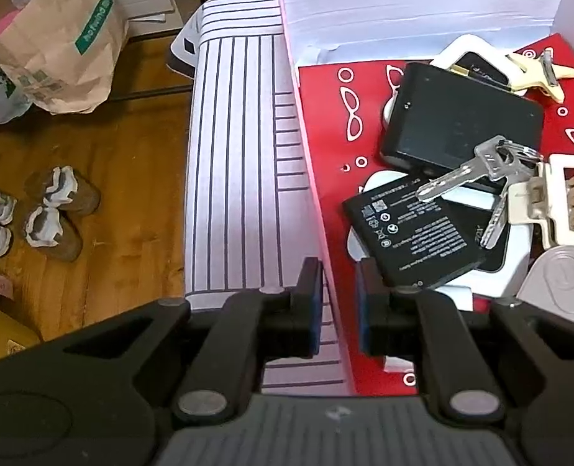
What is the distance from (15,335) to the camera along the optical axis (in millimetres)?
826

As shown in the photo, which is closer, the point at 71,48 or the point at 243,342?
the point at 243,342

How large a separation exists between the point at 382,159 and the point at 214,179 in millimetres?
104

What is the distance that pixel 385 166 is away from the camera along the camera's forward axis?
264 millimetres

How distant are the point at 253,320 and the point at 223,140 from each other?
227 millimetres

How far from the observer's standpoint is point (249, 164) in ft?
0.944

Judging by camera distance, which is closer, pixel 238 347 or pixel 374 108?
pixel 238 347

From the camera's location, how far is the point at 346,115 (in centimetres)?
27.6

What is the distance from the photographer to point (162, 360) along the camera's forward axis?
0.077m

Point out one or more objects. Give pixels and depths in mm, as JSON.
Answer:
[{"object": "black battery", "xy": [410, 228], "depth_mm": 226}, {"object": "yellowish star clip", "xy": [541, 73], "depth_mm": 253}, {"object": "cream clip", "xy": [569, 200], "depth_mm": 211}, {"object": "striped tablecloth", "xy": [236, 150], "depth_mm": 293}]

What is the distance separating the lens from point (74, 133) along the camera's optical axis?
118.3 centimetres

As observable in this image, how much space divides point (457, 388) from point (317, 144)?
0.223 m

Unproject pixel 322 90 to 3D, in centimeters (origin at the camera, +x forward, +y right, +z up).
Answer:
(27.8, 2.1, 8.8)

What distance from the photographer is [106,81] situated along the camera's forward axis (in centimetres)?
97.9

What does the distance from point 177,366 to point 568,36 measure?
32.4 cm

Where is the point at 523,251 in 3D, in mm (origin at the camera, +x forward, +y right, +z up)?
(224, 124, -13)

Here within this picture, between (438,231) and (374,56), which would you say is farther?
(374,56)

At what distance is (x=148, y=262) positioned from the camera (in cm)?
100.3
